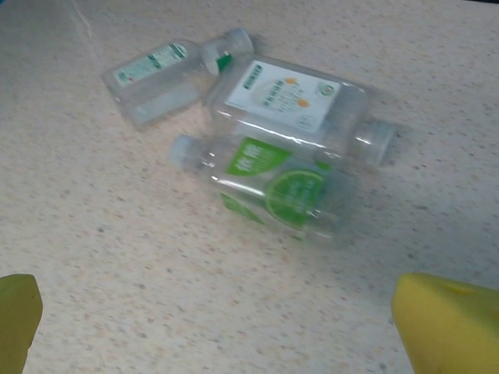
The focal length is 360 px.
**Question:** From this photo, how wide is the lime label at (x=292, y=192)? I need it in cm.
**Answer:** approximately 3.5 cm

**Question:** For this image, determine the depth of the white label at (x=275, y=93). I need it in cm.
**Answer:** approximately 32.3 cm

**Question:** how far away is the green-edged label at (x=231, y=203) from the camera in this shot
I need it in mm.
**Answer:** approximately 291 mm

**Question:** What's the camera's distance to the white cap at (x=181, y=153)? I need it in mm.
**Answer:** approximately 317 mm

